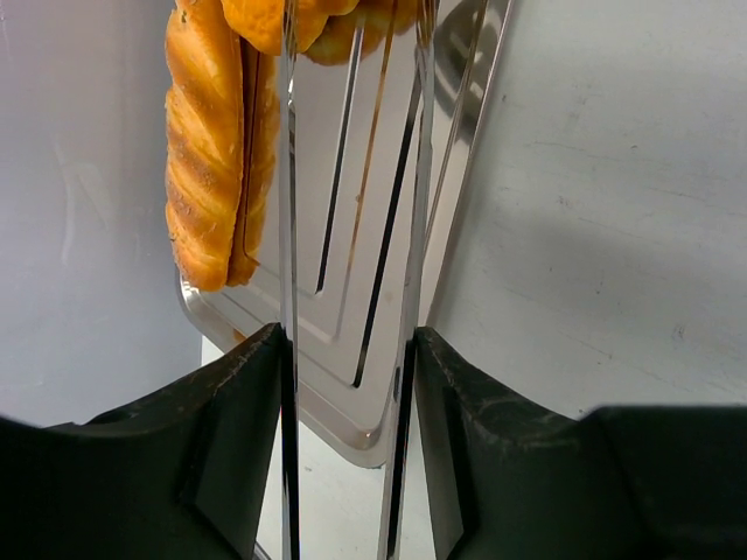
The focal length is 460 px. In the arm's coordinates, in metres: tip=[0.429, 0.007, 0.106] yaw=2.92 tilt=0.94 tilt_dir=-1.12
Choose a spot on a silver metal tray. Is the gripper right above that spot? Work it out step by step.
Silver metal tray: at (351, 294)
Going straight down, the gripper lands at: (480, 291)
Gap right in the image ≈ -0.084 m
Gap up in the image ≈ -0.015 m
Image right, in the arm's axes = (cos(yaw), sin(yaw)) = (cos(2.92), sin(2.92)) = (-0.976, 0.220)
Image up, in the arm's axes = (-sin(yaw), cos(yaw)) = (-0.220, -0.976)
Move = gap right · image right + gap up · image up = -0.084 · (-0.976, 0.220) + (-0.015) · (-0.220, -0.976) = (0.085, -0.004) m
Goal = tip + move = (0.429, 0.007) + (0.085, -0.004) = (0.514, 0.003) m
Length of the move = √(0.085² + (-0.004)²) = 0.085 m
Lined up (within 0.02 m)? 0.085 ≥ 0.02, so no
